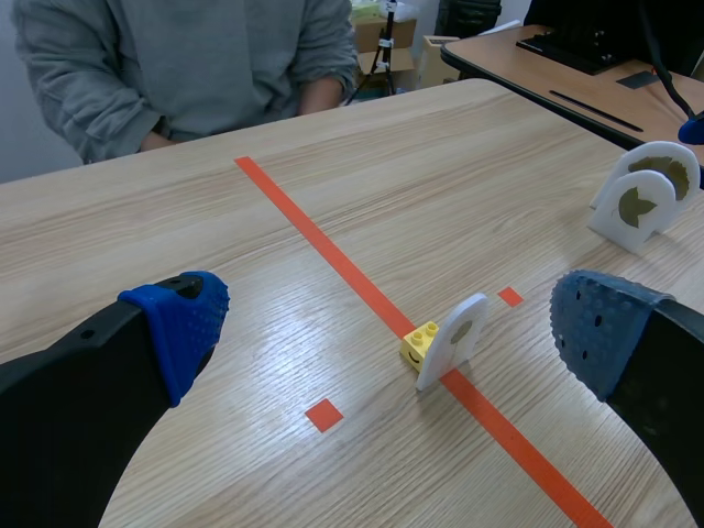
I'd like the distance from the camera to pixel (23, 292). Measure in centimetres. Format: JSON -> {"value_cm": 35.0}
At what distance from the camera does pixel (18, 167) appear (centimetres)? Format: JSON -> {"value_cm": 112.7}
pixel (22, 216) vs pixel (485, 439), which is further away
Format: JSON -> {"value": "pixel (22, 216)"}
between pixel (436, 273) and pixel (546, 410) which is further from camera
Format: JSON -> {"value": "pixel (436, 273)"}
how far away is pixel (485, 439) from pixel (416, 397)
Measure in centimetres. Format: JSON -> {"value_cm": 5.7}
